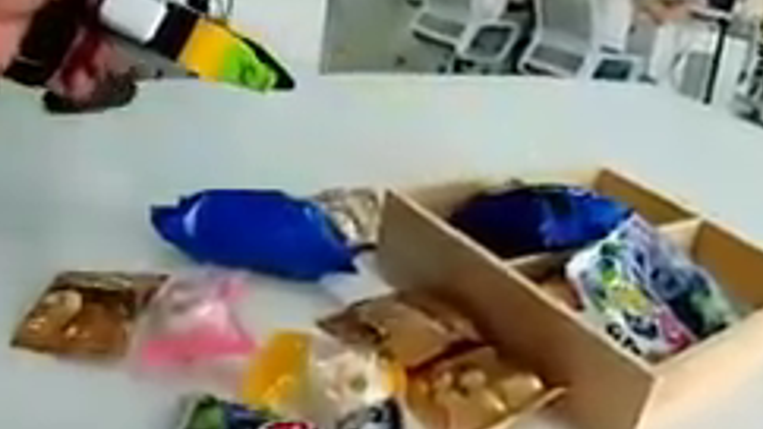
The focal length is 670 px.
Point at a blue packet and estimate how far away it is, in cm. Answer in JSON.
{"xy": [272, 231], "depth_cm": 35.0}
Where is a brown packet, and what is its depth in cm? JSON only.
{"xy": [83, 317], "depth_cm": 28.2}
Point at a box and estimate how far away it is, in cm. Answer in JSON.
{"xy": [622, 395], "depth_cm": 27.1}
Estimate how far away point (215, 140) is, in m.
0.558
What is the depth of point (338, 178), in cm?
52.5
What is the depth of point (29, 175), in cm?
43.2
